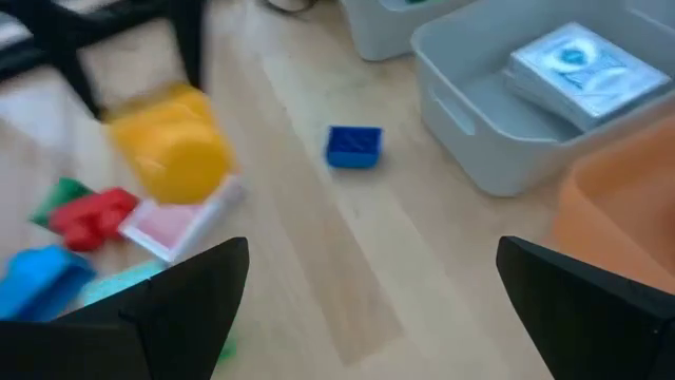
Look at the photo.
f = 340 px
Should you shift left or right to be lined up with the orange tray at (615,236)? The answer is right.
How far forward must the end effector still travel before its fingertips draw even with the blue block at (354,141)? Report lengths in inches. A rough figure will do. Close to 8 in.
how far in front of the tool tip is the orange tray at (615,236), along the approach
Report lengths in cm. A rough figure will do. Around 6 cm forward.
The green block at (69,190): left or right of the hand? Going by the photo, left.
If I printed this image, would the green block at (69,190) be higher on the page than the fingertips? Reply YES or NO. YES.
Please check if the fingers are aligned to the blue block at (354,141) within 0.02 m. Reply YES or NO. YES
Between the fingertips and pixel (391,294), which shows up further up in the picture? In the picture, the fingertips appear further up.
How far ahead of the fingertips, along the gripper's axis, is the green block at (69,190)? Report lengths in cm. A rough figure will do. About 20 cm.
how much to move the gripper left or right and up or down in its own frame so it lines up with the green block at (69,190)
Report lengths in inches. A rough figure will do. Go 10 in left and 2 in down.
